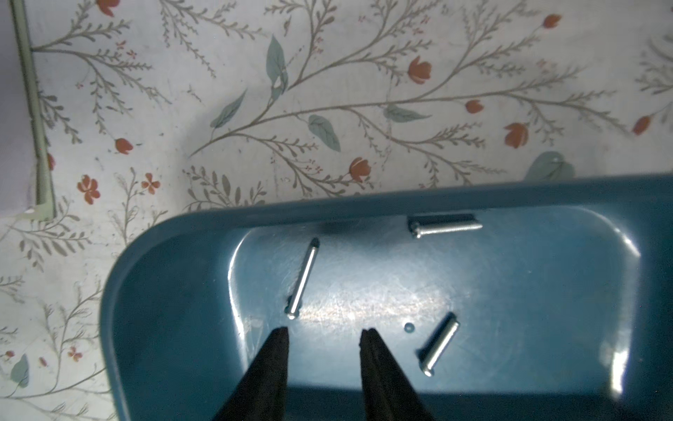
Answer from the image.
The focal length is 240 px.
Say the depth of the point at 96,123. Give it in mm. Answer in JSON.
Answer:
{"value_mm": 145}
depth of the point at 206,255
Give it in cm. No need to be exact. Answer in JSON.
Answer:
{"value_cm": 12}
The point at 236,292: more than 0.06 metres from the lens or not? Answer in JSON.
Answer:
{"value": true}
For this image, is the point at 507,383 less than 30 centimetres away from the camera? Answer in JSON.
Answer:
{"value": true}
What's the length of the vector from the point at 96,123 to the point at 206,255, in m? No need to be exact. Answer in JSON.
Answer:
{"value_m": 0.11}
